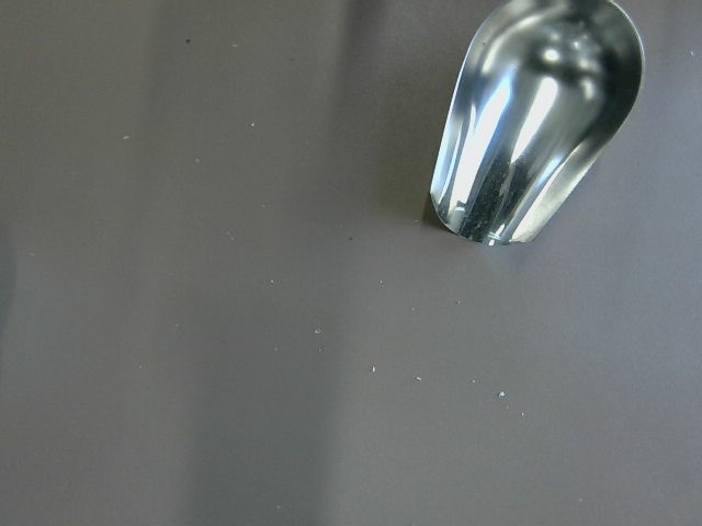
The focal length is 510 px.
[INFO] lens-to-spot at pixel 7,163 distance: 33.0 cm.
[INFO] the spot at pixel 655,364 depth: 30.9 cm.
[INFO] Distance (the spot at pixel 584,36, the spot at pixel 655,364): 19.9 cm.
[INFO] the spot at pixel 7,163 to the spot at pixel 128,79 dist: 9.7 cm.
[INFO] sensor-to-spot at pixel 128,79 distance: 32.8 cm.
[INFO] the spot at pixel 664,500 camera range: 30.6 cm.
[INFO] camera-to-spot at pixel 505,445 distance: 31.1 cm.
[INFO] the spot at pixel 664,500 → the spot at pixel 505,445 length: 10.1 cm.
